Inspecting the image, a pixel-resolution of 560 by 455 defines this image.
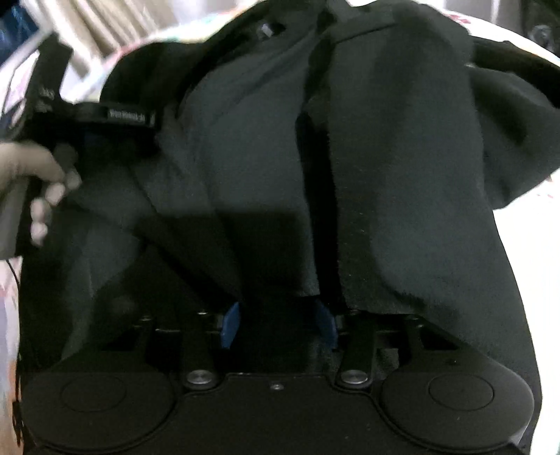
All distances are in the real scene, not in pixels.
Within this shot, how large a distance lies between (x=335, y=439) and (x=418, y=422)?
18mm

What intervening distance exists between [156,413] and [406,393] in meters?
0.06

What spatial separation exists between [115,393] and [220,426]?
1.03 inches

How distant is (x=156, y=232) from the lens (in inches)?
6.02

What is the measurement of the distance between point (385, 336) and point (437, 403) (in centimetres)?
4.1

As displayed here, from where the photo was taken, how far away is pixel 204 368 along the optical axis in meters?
0.06

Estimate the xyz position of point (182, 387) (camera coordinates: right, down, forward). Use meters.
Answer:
(-0.023, 0.035, 0.054)

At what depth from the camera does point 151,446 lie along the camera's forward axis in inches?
1.31

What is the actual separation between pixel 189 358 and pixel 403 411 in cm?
5.5

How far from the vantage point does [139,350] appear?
64 millimetres

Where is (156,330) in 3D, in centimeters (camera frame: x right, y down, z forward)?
(-4.1, 3.0, 8.0)

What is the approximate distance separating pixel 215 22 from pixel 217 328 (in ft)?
1.75

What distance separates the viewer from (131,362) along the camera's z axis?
0.06m

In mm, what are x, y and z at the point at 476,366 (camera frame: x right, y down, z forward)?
(55, 34, 50)

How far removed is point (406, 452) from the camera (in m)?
0.03

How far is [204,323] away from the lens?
0.09 metres

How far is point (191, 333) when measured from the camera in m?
0.08

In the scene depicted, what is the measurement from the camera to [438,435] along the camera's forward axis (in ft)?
0.11
